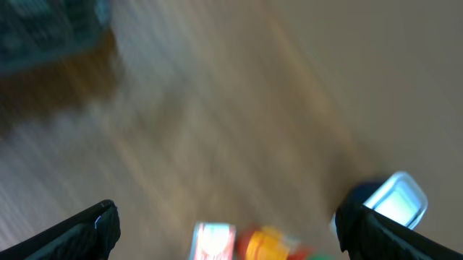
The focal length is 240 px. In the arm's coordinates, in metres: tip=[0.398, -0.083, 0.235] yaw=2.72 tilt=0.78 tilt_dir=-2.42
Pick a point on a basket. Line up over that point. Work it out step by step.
Basket: at (51, 28)
Spot straight below the gripper: (160, 195)
Error right in the picture ≈ -0.137 m
Error up in the picture ≈ 0.175 m
Picture right, in the arm's axes = (cos(yaw), sin(yaw)) = (cos(2.72), sin(2.72)) = (-0.912, 0.409)
Picture up, in the arm's axes = (-sin(yaw), cos(yaw)) = (-0.409, -0.912)
Move = error right × picture right + error up × picture up = -0.137 × (-0.912, 0.409) + 0.175 × (-0.409, -0.912) = (0.053, -0.216) m
New position = tip + move = (0.398, -0.083) + (0.053, -0.216) = (0.451, -0.299) m
Length of the move = √(0.053² + (-0.216)²) = 0.222 m
Lined up before the move (within 0.02 m)? 0.222 ≥ 0.02, so no
